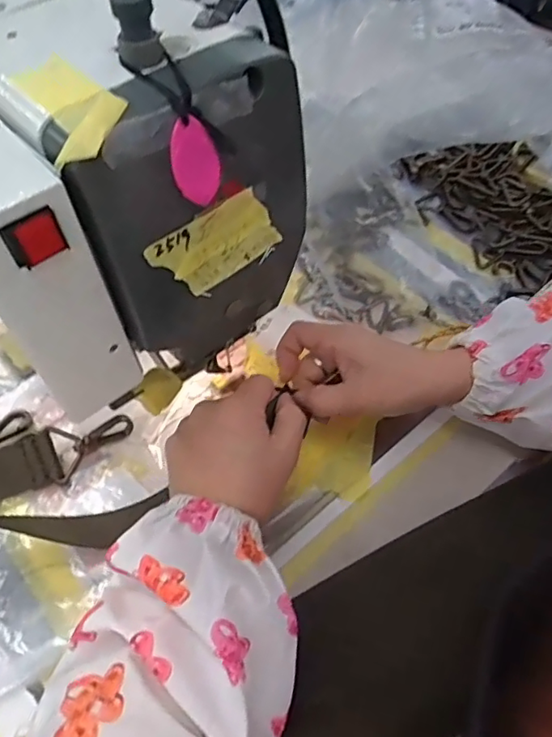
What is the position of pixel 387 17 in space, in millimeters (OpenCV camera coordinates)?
(114, -359, 569)

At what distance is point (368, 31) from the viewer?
0.545 metres

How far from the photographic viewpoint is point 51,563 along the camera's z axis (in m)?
0.362

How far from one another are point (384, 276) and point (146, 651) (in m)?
0.362

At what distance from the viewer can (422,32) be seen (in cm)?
58.3

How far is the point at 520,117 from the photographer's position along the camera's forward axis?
1.704 feet

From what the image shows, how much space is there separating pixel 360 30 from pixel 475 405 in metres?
0.401

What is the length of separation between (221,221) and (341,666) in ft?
0.751

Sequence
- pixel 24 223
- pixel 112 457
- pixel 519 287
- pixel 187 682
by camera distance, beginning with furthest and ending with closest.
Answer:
pixel 519 287 > pixel 112 457 > pixel 187 682 > pixel 24 223

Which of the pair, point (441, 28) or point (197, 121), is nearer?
point (197, 121)

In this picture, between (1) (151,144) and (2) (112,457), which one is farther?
(2) (112,457)

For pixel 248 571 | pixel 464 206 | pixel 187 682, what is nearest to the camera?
pixel 187 682

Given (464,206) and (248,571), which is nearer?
(248,571)

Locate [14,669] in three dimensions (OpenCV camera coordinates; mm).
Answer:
(-152, 175, 323)

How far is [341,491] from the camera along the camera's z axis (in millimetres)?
385

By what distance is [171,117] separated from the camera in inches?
8.41

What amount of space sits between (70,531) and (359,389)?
0.671 ft

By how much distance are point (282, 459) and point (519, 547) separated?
0.143 meters

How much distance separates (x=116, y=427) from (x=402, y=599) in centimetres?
23.0

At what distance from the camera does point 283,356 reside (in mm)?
388

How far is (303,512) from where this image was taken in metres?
0.377

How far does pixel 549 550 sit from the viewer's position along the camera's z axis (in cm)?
31.4

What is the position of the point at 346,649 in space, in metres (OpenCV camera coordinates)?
(0.036, 0.144, 0.286)
